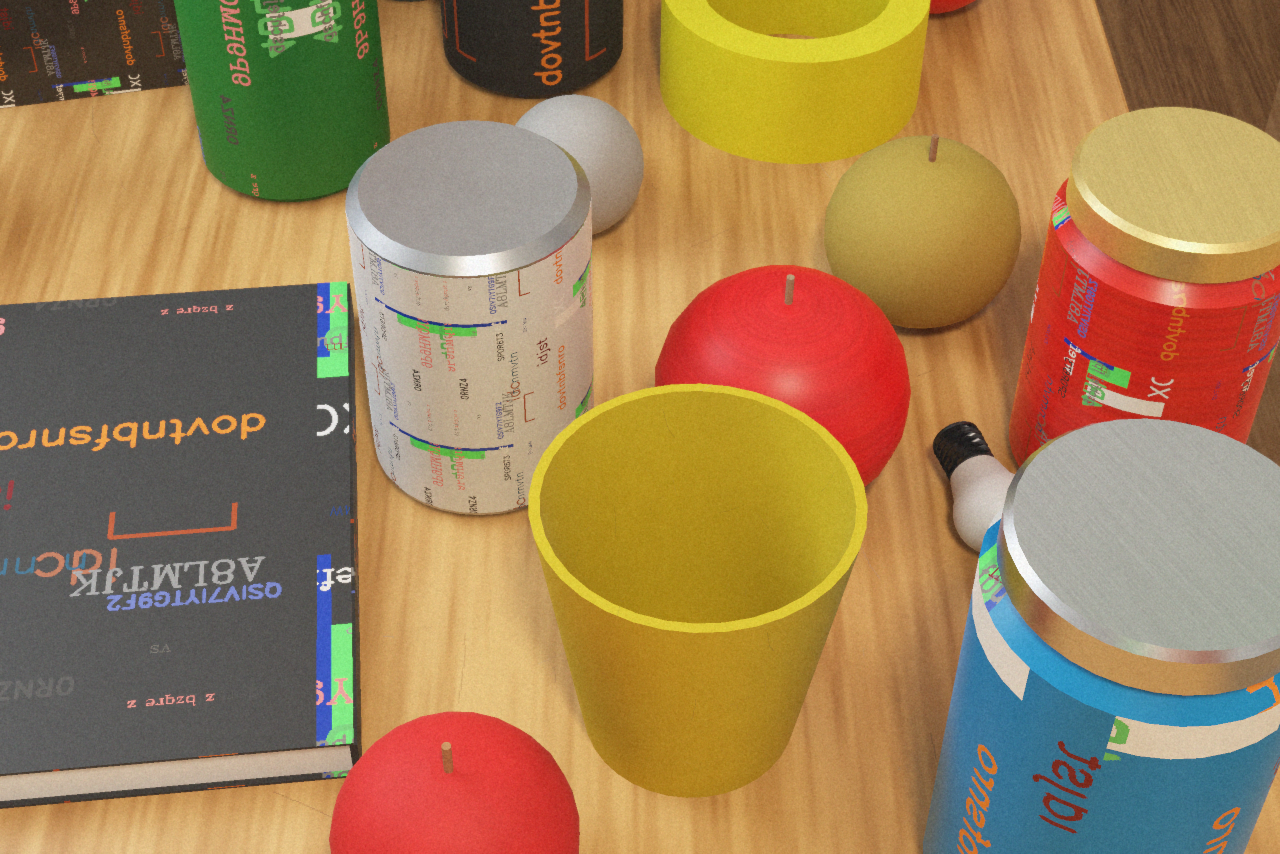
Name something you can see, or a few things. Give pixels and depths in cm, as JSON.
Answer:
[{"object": "bulb", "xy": [971, 479], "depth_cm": 62.7}, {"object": "cup", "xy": [695, 551], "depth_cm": 58.9}]

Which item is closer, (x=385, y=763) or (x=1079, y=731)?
(x=1079, y=731)

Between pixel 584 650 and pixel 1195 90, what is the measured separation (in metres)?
2.09

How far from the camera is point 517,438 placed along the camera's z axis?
0.62 metres

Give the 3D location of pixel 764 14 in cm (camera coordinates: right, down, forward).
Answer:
(5.3, -17.6, 83.6)

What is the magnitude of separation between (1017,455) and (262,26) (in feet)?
1.00

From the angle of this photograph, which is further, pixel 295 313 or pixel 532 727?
pixel 295 313

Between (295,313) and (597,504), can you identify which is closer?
(597,504)

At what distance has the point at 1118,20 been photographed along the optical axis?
8.350 ft

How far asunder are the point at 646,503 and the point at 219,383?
0.17 m

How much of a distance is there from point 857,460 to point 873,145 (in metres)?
0.22

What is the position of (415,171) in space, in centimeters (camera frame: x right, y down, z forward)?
(-6.8, -7.7, 59.5)

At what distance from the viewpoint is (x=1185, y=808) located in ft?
1.49

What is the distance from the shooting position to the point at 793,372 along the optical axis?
59.3 centimetres

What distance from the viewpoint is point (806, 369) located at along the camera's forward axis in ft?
1.95

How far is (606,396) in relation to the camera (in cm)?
68.5

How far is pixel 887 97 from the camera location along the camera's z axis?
2.536 ft

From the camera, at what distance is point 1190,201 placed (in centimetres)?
57.2
